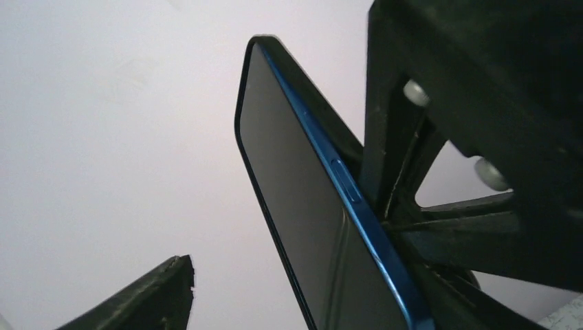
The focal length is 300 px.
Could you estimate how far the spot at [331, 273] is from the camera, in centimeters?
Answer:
approximately 10.7cm
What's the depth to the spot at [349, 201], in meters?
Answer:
approximately 0.091m
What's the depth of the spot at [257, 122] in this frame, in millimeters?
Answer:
approximately 160mm
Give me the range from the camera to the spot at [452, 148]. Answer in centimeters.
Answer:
approximately 40.6cm
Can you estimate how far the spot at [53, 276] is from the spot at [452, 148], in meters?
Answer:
approximately 0.654m
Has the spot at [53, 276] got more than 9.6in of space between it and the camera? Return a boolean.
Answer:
true
